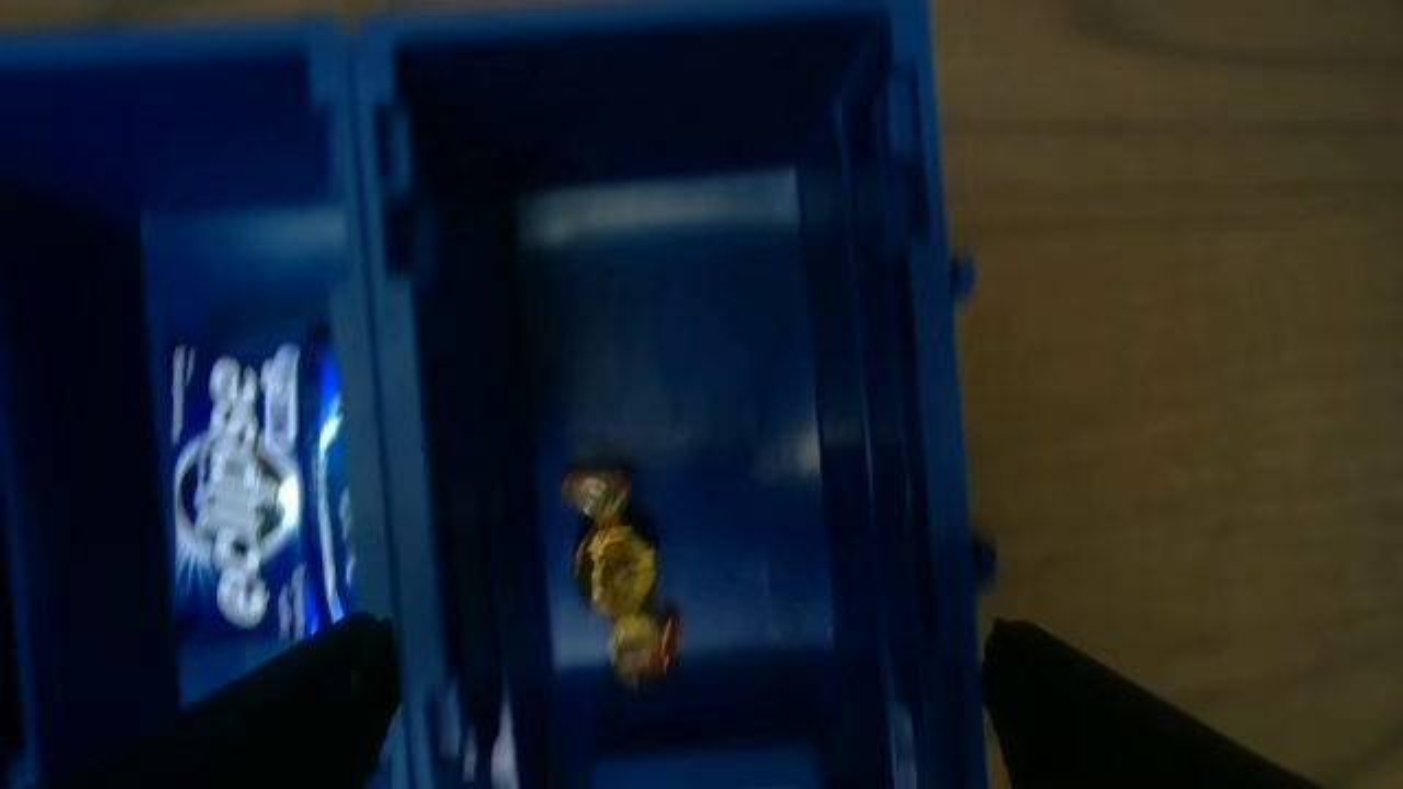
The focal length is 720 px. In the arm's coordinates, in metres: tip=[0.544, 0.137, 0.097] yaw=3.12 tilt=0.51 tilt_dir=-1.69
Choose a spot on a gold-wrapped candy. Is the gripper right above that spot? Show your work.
Gold-wrapped candy: pixel (614, 564)
Spot straight below the gripper: (683, 517)
Error right in the image ~ -0.019 m
Error up in the image ~ -0.012 m
Image right, in the arm's axes = (cos(yaw), sin(yaw)) = (cos(3.12), sin(3.12)) = (-1.000, 0.022)
Image up, in the arm's axes = (-sin(yaw), cos(yaw)) = (-0.022, -1.000)
Move = error right * image right + error up * image up = -0.019 * (-1.000, 0.022) + (-0.012) * (-0.022, -1.000) = (0.019, 0.012) m
Goal = tip + move = (0.544, 0.137) + (0.019, 0.012) = (0.563, 0.149) m
Distance to move = sqrt(0.019**2 + 0.012**2) = 0.022 m
Lined up (within 0.02 m)? 0.022 >= 0.02, so no
